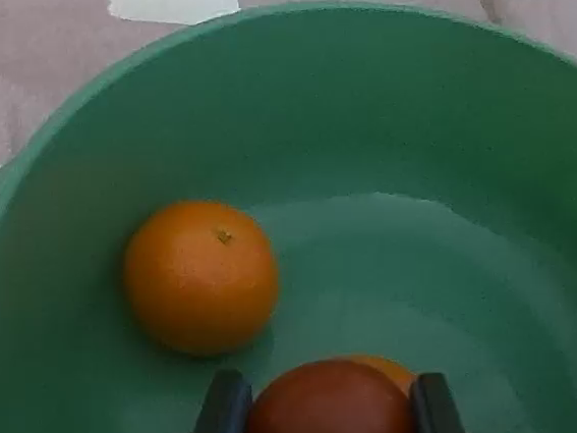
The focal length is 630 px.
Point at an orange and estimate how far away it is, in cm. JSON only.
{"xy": [202, 269], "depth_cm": 16.3}
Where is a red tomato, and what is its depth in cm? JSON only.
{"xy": [332, 430], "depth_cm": 10.1}
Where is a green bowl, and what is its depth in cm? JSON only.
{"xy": [450, 191], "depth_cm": 22.3}
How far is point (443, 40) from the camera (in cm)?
19.1
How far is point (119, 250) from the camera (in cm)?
16.9
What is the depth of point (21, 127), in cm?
20.8
